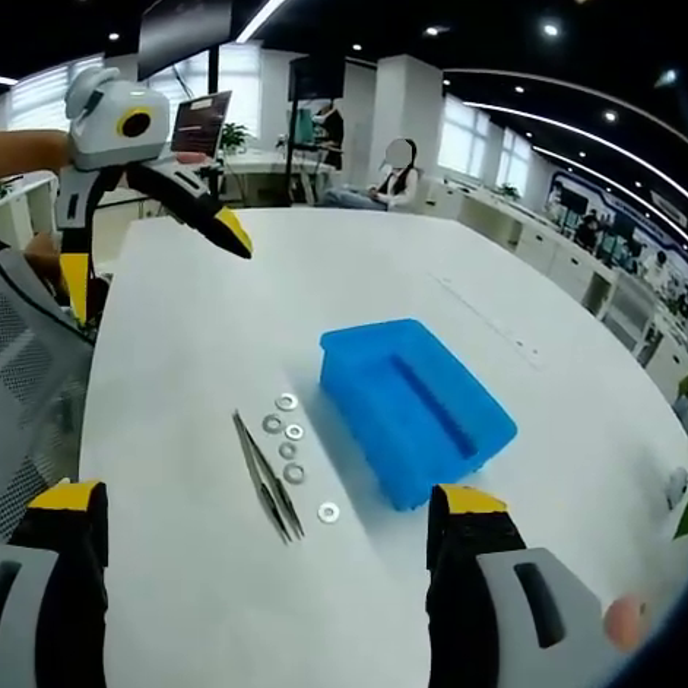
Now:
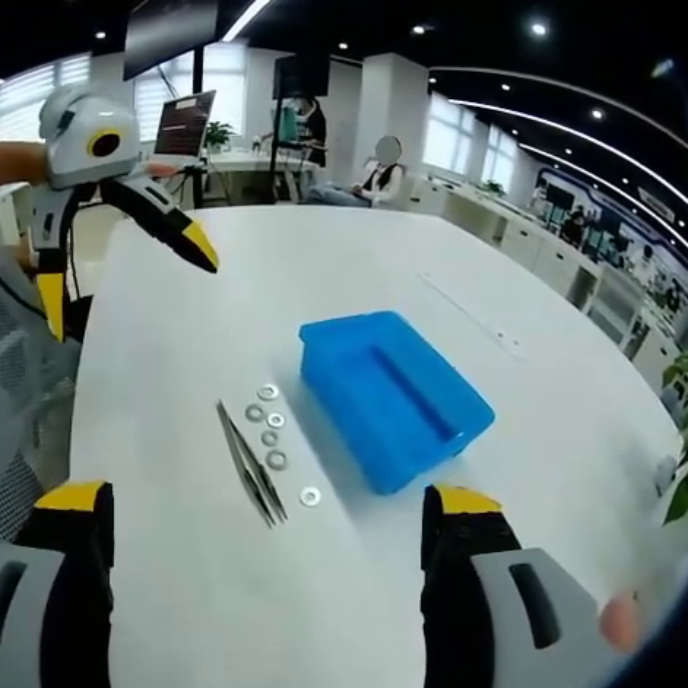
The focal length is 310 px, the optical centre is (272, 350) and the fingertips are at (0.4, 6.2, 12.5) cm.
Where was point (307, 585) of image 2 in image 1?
[322, 603]
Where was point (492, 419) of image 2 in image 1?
[515, 433]
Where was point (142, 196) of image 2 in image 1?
[172, 180]
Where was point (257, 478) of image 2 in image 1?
[274, 492]
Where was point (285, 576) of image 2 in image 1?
[300, 594]
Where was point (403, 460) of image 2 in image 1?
[423, 474]
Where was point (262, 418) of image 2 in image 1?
[280, 429]
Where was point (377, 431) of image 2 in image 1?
[399, 446]
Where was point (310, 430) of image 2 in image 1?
[329, 442]
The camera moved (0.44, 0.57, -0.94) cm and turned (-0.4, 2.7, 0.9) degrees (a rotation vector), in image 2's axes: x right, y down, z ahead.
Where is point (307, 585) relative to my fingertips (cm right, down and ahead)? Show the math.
Match in image 1: (322, 603)
Lens distortion: too large to triangulate
Estimated depth ≈ 15.9 cm
Right of the camera ≈ 2.3 cm
Down from the camera ≈ 15.4 cm
Offset = (right, down, depth) − fingertips = (2.3, 15.4, 15.9) − (0.4, 6.2, 12.5) = (1.9, 9.2, 3.4) cm
Between the fingers? no
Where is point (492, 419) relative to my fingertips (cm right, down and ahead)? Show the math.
Match in image 1: (515, 433)
Lens distortion: too large to triangulate
Estimated depth ≈ 20.7 cm
Right of the camera ≈ 18.5 cm
Down from the camera ≈ 5.9 cm
Offset = (right, down, depth) − fingertips = (18.5, 5.9, 20.7) − (0.4, 6.2, 12.5) = (18.1, -0.3, 8.2) cm
Between the fingers? no
